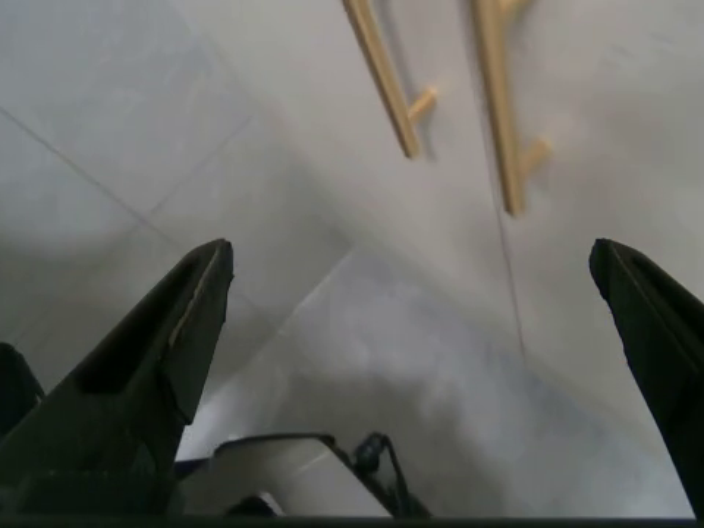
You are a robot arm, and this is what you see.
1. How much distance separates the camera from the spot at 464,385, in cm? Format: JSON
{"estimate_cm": 76.4}
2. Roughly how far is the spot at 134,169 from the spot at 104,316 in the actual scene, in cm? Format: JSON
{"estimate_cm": 22.7}
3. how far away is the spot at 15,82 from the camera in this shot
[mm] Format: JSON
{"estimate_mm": 487}
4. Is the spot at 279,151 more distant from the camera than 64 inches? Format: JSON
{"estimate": false}
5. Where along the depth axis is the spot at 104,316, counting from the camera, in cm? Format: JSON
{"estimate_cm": 69.2}
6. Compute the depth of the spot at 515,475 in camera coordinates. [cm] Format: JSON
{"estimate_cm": 67.8}
